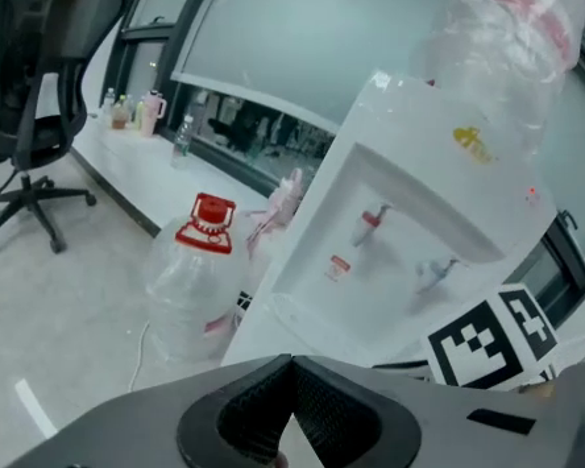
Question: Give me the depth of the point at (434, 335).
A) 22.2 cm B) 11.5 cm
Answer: B

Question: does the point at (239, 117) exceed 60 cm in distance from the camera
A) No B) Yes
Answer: B

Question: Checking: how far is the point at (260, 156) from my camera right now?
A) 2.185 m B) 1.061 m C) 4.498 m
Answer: B

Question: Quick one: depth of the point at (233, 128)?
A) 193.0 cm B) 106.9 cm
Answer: B

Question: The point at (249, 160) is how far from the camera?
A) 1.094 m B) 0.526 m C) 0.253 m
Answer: A

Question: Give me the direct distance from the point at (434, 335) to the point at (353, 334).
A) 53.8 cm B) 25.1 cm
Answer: B

